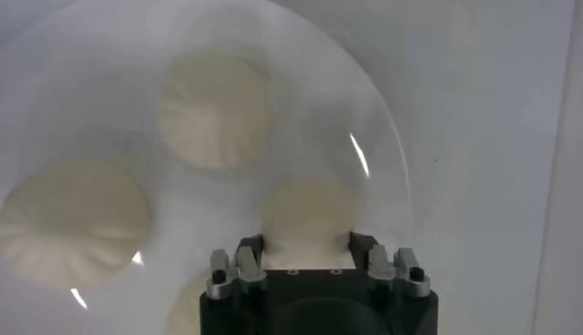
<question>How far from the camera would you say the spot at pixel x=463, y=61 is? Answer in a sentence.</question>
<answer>By my estimate, the spot at pixel x=463, y=61 is 28.1 centimeters from the camera.</answer>
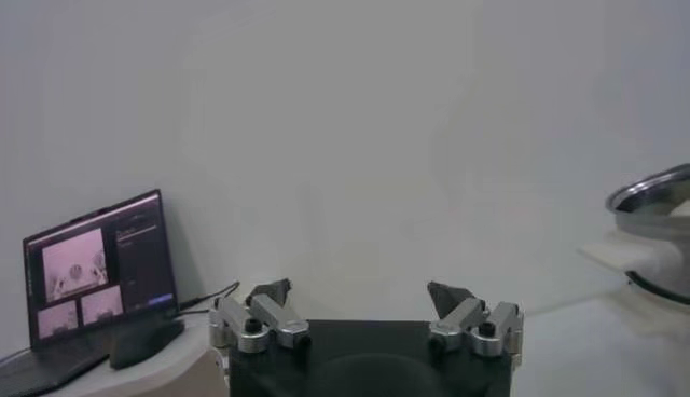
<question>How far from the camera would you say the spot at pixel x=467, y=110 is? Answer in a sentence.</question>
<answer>By my estimate, the spot at pixel x=467, y=110 is 64.6 centimeters from the camera.</answer>
